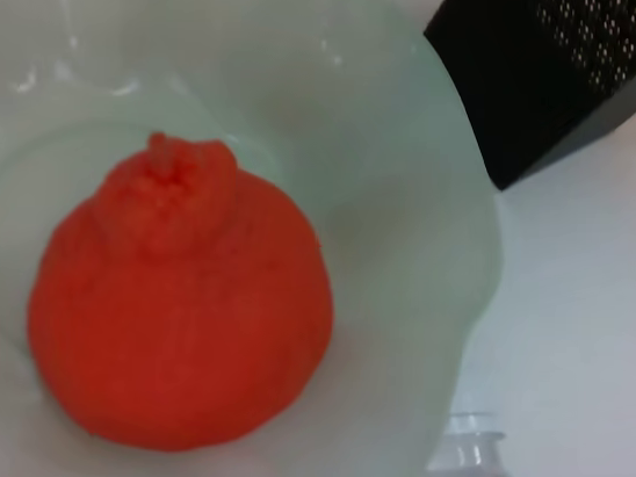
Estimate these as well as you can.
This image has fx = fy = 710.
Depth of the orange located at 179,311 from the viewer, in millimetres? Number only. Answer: 166
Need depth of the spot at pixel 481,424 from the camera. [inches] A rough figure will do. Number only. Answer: 10
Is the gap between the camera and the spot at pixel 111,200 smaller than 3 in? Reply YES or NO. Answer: NO.
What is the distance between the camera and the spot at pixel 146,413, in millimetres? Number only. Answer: 173
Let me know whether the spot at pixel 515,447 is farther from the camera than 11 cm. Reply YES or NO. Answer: YES.
